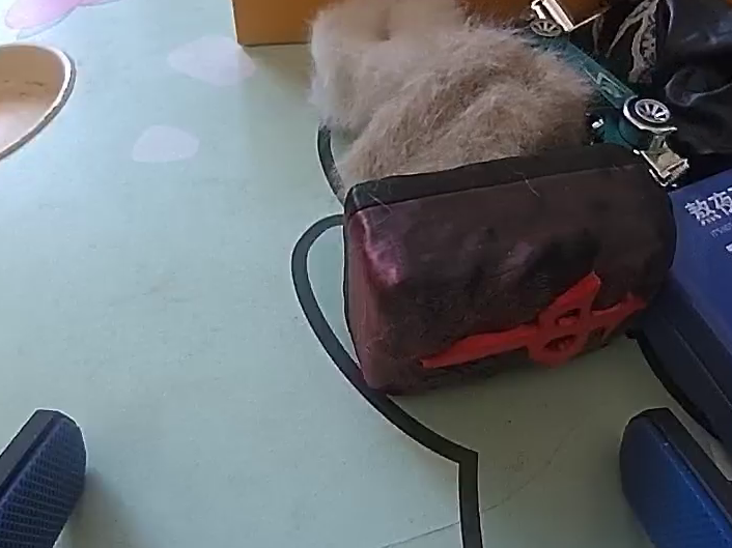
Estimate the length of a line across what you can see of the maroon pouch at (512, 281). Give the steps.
Actual size ~ 3.7 cm
Endpoints: (493, 161), (525, 364)
Size in pixels = sqrt((525 - 493)**2 + (364 - 161)**2) = 206 px
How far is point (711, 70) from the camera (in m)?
0.138
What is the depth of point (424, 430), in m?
0.116
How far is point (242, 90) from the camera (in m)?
0.191
